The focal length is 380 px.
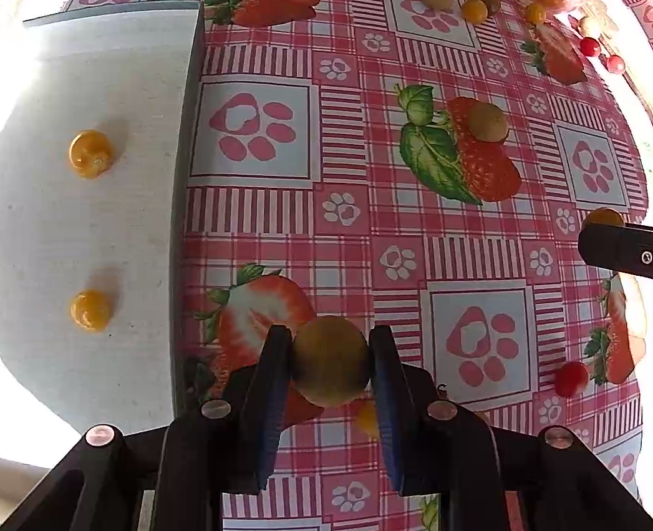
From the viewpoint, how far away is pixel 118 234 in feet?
0.565

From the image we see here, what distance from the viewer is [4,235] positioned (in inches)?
6.20

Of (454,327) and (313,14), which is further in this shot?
(313,14)

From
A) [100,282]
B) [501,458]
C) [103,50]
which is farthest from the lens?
[103,50]

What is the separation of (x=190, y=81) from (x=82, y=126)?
74 millimetres

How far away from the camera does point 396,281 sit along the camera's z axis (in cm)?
19.7

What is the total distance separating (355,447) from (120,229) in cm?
15.9

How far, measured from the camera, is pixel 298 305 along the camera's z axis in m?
0.186

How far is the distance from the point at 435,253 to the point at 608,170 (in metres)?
0.187

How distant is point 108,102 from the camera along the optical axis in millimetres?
183

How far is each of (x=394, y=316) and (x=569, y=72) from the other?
275 millimetres

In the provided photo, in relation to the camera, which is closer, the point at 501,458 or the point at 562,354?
the point at 501,458

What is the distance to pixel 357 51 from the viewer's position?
0.730 ft

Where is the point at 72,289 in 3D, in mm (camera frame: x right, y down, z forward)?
(-127, 14, 162)

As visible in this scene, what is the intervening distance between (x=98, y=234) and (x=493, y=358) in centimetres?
22.0

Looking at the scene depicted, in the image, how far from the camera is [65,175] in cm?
17.1

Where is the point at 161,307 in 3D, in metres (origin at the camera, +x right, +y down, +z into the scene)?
(-0.078, 0.021, 0.170)

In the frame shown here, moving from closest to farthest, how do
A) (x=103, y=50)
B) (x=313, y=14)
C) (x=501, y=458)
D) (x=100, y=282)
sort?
(x=501, y=458), (x=100, y=282), (x=103, y=50), (x=313, y=14)

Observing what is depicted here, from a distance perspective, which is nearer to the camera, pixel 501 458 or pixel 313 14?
pixel 501 458

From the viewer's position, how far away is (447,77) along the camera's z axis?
23.1 centimetres

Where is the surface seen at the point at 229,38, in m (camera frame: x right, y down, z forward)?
(-0.063, -0.143, 0.209)

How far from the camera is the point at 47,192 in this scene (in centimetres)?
16.8

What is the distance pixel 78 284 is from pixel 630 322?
355mm
